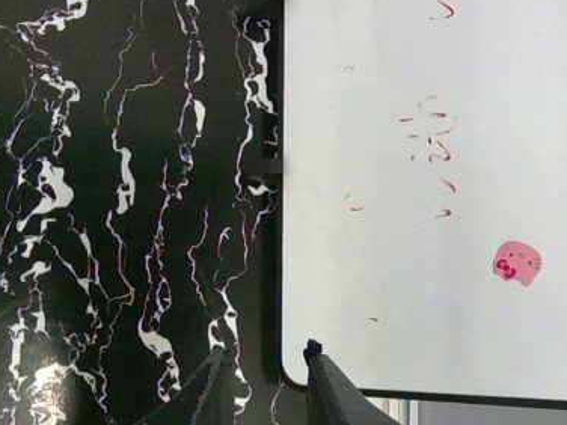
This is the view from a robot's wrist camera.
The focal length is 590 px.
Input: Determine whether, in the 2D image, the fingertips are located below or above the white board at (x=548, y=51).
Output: Below.
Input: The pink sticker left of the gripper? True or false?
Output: False.
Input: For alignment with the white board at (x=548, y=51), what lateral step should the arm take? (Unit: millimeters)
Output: Right: 175 mm.
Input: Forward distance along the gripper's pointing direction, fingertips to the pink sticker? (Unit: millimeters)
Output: ~168 mm.
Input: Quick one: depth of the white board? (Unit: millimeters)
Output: ~368 mm.
